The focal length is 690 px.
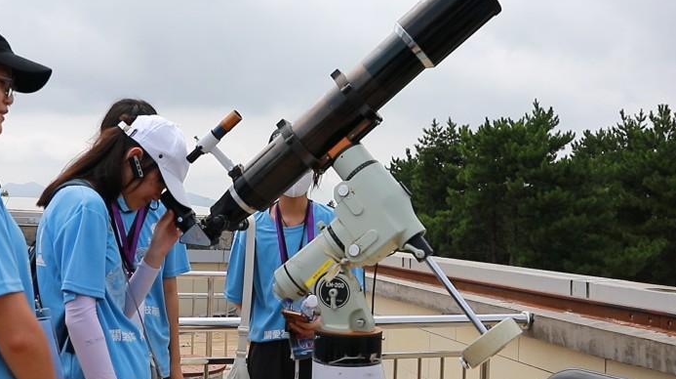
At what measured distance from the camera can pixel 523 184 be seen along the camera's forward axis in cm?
2295

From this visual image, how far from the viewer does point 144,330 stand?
235cm

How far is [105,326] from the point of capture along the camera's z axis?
6.78 ft

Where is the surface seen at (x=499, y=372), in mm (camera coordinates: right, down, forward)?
(1086, 1233, 4726)

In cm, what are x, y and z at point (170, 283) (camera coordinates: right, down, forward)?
(-66, 37, 265)

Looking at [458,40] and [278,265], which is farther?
[278,265]

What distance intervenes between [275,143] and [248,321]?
42.0 inches

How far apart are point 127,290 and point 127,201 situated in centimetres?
30

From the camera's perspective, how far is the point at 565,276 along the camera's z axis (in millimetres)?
5064

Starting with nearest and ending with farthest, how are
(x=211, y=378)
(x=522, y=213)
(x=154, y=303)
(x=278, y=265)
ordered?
(x=154, y=303)
(x=278, y=265)
(x=211, y=378)
(x=522, y=213)

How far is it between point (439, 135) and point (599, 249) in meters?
8.94

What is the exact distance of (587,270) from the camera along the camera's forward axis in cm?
2227

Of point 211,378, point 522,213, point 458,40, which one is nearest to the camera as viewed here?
point 458,40

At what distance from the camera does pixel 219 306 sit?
392 inches

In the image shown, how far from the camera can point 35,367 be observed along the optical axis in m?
1.49

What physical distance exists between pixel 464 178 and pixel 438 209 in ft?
11.4

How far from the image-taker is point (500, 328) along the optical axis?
1.72 meters

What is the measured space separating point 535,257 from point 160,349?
21.4 m

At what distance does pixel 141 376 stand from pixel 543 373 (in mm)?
2865

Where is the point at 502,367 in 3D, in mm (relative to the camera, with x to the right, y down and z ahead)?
(1094, 1188, 4679)

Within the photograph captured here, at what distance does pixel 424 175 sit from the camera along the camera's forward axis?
28.6 metres

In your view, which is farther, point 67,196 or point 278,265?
point 278,265

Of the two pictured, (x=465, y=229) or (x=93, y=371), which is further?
(x=465, y=229)
